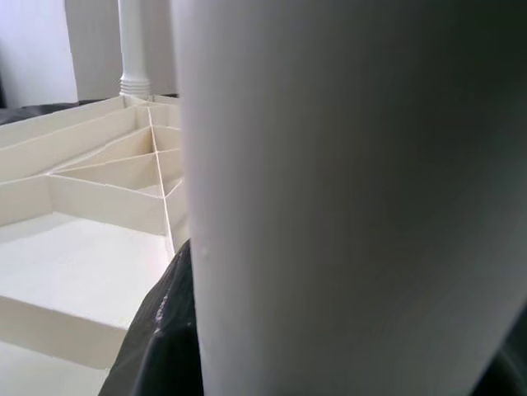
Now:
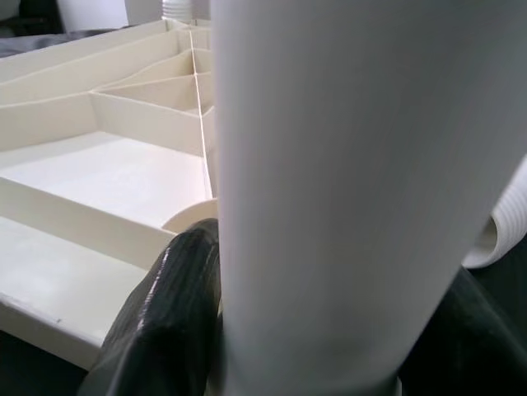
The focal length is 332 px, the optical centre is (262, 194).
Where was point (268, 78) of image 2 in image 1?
[255, 239]
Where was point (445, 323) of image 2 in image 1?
out of view
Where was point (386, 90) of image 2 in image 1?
[357, 250]
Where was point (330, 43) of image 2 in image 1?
[309, 217]
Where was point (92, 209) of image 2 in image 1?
[50, 312]
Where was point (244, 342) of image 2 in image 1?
out of view
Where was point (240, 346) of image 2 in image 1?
out of view
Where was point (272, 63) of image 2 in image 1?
[258, 228]
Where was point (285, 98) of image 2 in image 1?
[271, 256]
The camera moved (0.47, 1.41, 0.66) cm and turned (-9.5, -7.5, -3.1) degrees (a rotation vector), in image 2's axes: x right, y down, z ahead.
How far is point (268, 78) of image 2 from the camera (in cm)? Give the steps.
Match in image 1: (255, 239)
Lens distortion: small
Without the rotation = (255, 239) rotated by (9.5, 7.5, 3.1) degrees = (298, 184)
Disparity in y = 184 - 78 = 106 px
Pixels from centre = 184 - 194 = -10 px
Depth = (focal length · move down - pixels from centre · move ahead) / disparity = (332 · 1.41 - (-10) · 0.66) / 106 = (468.12 - (-6.6)) / 106 = 474.72 / 106 = 4.5 cm
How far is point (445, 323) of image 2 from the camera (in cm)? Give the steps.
Match in image 1: out of view, so can't triangulate
Depth by eye ≈ 5.7 cm
